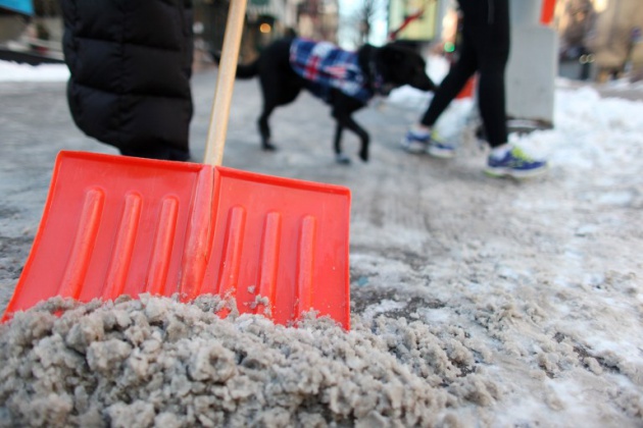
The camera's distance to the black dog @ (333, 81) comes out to 216cm.
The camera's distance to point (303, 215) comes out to 119cm.
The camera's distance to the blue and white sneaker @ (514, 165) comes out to 200cm.
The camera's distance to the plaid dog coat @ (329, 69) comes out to 215cm.
